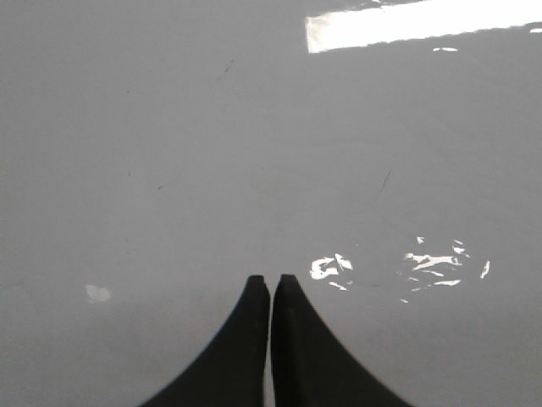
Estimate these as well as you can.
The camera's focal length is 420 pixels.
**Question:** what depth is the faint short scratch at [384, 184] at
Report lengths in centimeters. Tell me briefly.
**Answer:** The faint short scratch at [384, 184] is at a depth of 20.4 centimeters.

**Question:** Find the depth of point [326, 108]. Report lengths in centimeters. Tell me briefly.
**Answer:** The depth of point [326, 108] is 21.3 centimeters.

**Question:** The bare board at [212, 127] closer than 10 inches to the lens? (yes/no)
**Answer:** Yes

